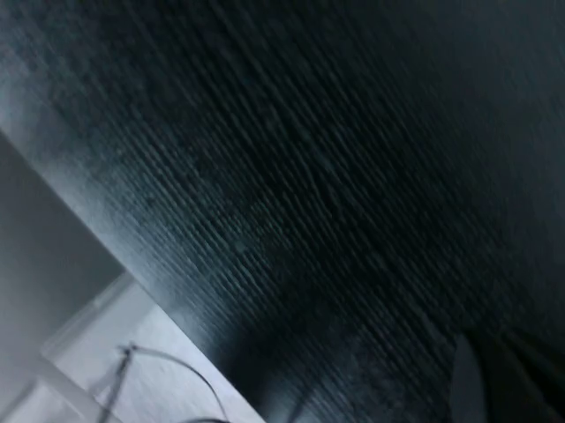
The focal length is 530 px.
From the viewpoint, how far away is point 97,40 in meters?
0.28

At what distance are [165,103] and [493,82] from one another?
7.37 inches

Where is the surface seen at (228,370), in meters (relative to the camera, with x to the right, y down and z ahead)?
(-0.035, 0.096, 0.350)

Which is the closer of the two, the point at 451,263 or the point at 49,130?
the point at 49,130

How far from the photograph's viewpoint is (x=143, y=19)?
0.933 ft

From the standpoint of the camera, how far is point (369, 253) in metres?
0.34

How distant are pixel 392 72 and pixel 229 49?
9.2 cm

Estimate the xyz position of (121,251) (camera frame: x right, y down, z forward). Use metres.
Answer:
(-0.095, 0.017, 0.321)

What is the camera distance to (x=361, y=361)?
14.01 inches

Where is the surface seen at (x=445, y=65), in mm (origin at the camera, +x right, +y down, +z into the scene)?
(93, -89, 305)

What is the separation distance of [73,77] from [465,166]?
22.9 centimetres

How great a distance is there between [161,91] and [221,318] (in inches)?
5.62

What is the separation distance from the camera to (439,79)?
30.7 cm

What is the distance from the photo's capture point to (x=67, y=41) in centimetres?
28.4

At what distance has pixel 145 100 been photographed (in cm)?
29.6

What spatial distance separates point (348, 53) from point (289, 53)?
3.3 cm

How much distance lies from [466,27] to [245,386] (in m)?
0.26

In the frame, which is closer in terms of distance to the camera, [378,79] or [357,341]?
[378,79]

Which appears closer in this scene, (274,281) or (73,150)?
(73,150)

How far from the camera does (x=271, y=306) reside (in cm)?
33.9

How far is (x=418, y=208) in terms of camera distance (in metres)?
0.33
